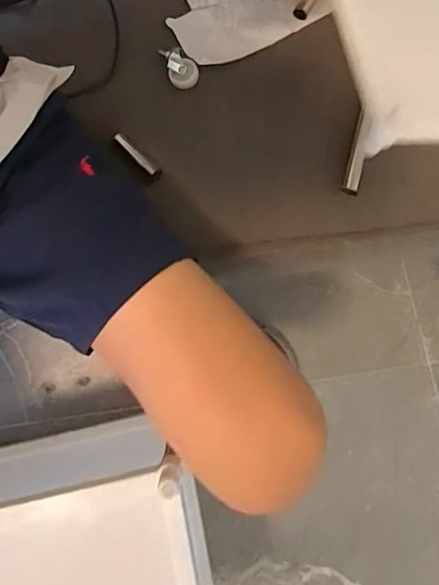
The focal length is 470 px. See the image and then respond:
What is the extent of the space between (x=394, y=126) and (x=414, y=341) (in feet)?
1.811

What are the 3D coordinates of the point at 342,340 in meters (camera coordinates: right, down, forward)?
(0.213, 0.057, 0.903)

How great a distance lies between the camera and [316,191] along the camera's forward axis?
2.021ft

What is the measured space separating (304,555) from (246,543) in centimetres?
9.2

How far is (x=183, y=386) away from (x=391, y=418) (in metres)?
0.589

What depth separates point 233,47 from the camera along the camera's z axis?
0.584 meters

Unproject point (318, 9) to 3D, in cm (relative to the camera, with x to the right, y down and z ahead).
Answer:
(14.0, -40.1, 58.2)

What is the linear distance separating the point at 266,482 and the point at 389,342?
55.8cm

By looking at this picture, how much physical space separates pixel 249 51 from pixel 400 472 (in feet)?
2.393

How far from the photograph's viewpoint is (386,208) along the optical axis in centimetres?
59.9

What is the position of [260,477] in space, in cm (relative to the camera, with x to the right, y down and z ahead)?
(2.9, 12.7, 42.1)

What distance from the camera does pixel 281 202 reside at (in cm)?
62.1

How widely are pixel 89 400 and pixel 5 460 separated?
0.486 ft

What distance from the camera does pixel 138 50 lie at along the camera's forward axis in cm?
58.0

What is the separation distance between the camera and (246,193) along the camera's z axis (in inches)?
24.65

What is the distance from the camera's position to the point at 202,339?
1.388 feet

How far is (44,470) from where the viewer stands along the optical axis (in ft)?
2.622

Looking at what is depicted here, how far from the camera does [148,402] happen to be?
441 millimetres
